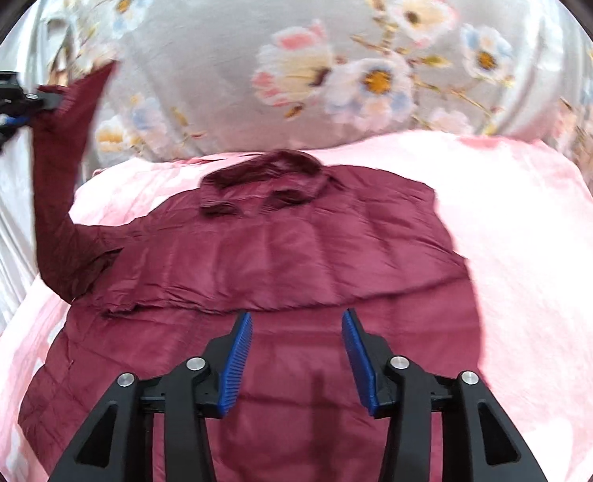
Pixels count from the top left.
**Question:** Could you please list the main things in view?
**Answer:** A padded garment, pink cloth, floral fabric and robot grippers.

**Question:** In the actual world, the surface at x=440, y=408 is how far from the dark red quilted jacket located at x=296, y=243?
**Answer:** approx. 23.3 cm

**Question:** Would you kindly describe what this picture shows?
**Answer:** A dark red padded garment is spread out on a pale pink surface in front of a floral fabric, with one sleeve held up by a gripper at the left and two more black grippers in the foreground.

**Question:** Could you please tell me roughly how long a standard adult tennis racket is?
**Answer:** A standard adult tennis racket is about 69 centimetres long.

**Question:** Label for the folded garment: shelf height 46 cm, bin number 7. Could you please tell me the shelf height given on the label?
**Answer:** 46 cm

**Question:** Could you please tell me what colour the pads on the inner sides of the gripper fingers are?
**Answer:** The pads on the gripper fingers are blue.

